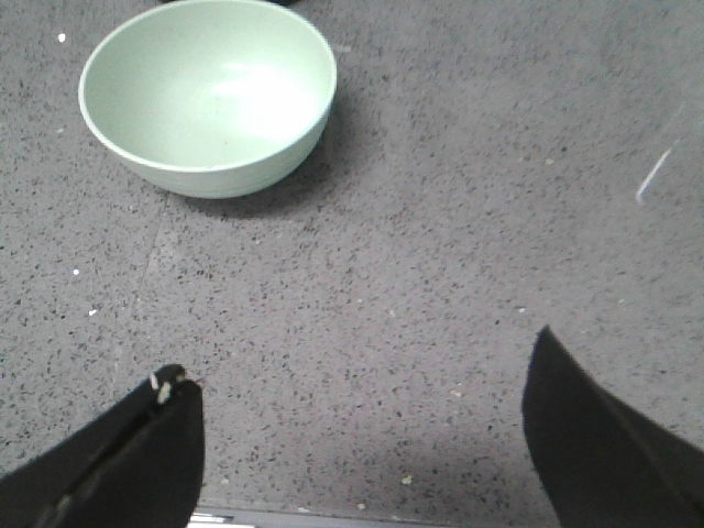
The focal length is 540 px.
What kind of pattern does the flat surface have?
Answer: It is grey and covered in small light and dark speckles.
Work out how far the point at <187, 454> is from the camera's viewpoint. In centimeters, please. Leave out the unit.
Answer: 10.8
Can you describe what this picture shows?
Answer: An empty pale green bowl sits on a dark grey speckled surface, with two black gripper fingers reaching in from the bottom corners.
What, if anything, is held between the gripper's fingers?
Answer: The gripper isn't holding anything.
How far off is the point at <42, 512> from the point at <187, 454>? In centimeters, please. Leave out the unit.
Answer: 4.3
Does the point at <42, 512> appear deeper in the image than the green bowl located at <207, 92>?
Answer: no
